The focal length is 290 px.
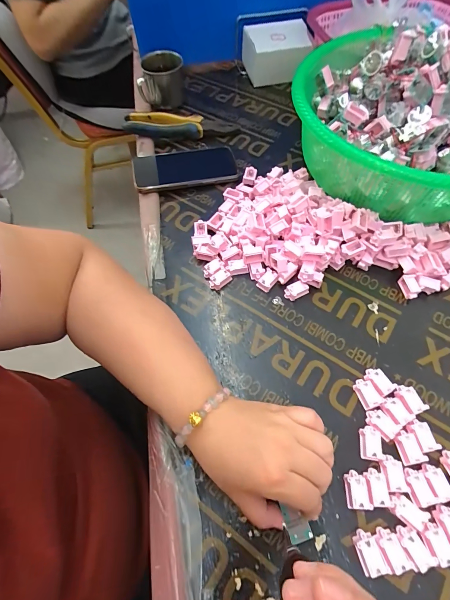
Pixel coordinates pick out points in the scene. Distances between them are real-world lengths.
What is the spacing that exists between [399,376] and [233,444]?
0.206 metres

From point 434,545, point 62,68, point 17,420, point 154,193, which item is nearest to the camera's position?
point 17,420

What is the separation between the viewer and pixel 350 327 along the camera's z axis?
0.355 m

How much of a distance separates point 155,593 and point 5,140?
75.80 inches

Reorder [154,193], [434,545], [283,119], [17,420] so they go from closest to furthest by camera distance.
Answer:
[17,420] < [434,545] < [154,193] < [283,119]

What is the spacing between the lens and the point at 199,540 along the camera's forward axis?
264 mm

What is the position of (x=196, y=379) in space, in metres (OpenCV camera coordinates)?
(-0.027, 0.076, 0.281)

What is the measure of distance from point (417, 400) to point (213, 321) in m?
0.233

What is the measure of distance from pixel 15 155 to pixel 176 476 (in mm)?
1883

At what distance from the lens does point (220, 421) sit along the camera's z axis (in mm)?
260

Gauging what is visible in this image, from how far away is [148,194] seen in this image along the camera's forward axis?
0.449 meters

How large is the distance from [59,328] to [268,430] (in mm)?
241

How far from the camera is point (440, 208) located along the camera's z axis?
1.170 ft

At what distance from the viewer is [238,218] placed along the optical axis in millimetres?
412

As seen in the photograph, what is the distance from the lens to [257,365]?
1.102 ft

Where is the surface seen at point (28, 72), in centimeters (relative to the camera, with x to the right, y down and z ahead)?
(-57.6, -66.5, 86.3)

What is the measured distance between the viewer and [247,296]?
0.377 meters

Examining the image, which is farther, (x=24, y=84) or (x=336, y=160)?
(x=24, y=84)

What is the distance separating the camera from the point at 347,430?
302mm

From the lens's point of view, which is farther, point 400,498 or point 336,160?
point 336,160

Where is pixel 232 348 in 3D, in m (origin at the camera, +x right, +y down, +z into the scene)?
(0.009, 0.057, 0.347)

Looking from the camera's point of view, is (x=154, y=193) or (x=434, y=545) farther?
(x=154, y=193)

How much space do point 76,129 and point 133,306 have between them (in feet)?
3.356
